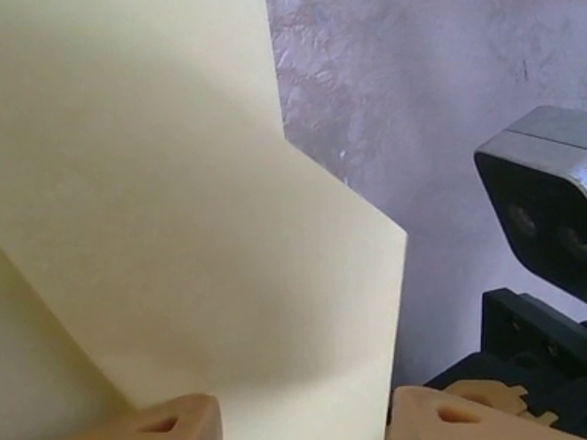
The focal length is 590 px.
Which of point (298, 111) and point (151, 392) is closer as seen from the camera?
point (151, 392)

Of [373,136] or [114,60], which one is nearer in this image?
[114,60]

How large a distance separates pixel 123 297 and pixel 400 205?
4.04 inches

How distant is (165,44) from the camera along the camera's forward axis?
9.3 centimetres

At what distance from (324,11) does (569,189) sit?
66 millimetres

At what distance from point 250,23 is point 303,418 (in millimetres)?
82

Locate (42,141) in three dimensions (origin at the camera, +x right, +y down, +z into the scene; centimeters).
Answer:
(-3.3, -1.1, 7.7)

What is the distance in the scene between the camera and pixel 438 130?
19.3 cm

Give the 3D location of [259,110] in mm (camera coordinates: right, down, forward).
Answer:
(-7, -22, 115)

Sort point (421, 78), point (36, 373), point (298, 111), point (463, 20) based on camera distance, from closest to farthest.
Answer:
point (36, 373) → point (298, 111) → point (421, 78) → point (463, 20)

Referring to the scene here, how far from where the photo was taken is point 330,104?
0.137 metres

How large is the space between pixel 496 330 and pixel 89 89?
14.8 cm

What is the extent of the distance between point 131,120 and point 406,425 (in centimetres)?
6.0

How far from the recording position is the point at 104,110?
0.277 ft

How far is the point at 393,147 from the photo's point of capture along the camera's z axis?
167 millimetres

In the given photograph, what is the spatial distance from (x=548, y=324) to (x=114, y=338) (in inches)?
5.07

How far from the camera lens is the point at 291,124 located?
124 mm

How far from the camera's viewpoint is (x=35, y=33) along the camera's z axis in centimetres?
7.5

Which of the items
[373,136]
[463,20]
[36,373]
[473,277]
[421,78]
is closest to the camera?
[36,373]

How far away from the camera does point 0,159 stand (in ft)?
0.239

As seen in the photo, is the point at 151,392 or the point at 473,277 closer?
the point at 151,392

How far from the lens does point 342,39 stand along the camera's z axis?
0.456ft

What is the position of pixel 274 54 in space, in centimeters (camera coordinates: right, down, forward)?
(-0.4, -3.4, 11.8)
